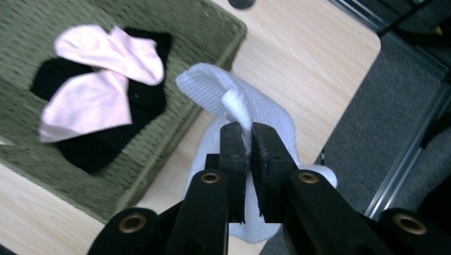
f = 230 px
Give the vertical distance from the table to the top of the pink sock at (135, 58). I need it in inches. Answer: 1.2 inches
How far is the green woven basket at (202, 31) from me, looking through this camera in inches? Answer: 12.5 inches
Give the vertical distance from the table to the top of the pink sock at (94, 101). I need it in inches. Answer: 1.8 inches
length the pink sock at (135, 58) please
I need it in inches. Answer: 6.1 inches
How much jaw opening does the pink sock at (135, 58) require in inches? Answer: 2.4 inches
